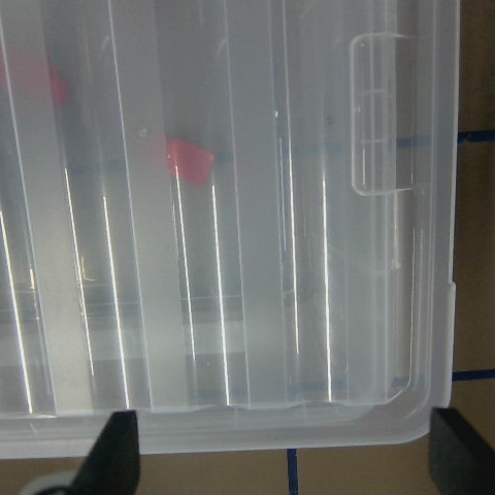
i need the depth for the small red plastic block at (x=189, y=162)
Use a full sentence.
The small red plastic block at (x=189, y=162) lies at roughly 35.9 cm from the camera.
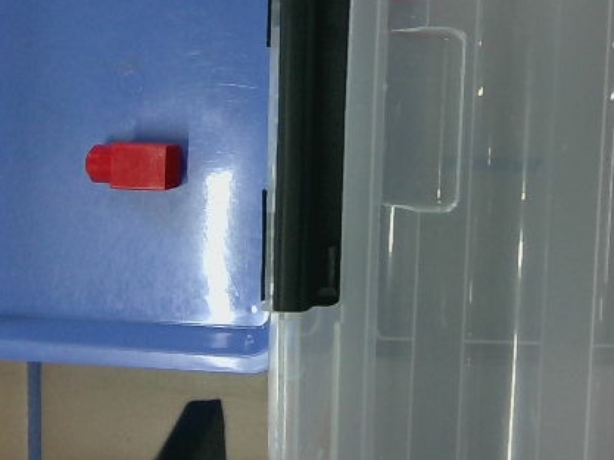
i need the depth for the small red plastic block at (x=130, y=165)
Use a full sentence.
The small red plastic block at (x=130, y=165) lies at roughly 45.7 cm from the camera.
